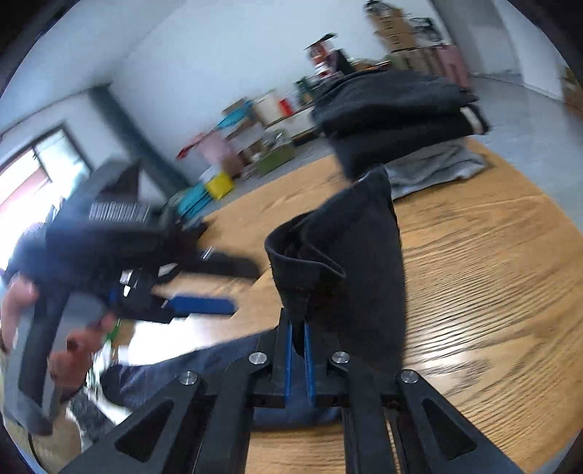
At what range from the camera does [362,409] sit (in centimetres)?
5.0

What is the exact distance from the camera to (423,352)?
17.0cm

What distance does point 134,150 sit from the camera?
2269 millimetres

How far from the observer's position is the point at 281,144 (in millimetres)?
1982

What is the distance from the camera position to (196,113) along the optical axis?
2238 millimetres

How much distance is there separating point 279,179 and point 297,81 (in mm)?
2128

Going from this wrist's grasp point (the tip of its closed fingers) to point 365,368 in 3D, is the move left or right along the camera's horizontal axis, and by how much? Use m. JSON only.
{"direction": "right", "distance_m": 0.025}

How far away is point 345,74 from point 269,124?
1.01 m

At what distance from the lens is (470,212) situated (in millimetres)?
235

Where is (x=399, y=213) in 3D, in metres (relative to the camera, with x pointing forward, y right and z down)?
(0.310, 0.164, -0.061)

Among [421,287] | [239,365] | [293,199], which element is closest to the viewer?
[239,365]

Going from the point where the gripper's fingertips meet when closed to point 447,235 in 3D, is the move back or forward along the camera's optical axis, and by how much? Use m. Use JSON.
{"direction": "forward", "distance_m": 0.109}

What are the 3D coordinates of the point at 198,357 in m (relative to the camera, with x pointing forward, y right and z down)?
(0.293, -0.141, 0.159)

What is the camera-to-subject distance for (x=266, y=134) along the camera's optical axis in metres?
2.06

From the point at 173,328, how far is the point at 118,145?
10.284 feet

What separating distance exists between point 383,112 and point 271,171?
2025 mm

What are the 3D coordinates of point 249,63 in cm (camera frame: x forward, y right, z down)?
(181.6, -47.7, -213.7)

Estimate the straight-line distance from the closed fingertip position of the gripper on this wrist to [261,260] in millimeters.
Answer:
286

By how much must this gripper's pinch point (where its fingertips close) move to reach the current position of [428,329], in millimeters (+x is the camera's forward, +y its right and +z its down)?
(53, 135, 39)

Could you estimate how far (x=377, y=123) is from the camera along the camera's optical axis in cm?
27.9

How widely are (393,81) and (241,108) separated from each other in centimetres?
226.1

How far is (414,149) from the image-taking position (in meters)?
0.28

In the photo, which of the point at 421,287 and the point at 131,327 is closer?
the point at 421,287

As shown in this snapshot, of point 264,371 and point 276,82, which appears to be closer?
point 264,371

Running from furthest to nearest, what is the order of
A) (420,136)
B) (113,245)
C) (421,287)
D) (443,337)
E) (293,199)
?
(293,199)
(420,136)
(421,287)
(443,337)
(113,245)

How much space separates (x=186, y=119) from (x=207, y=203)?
1.21m

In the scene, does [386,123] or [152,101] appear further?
[152,101]
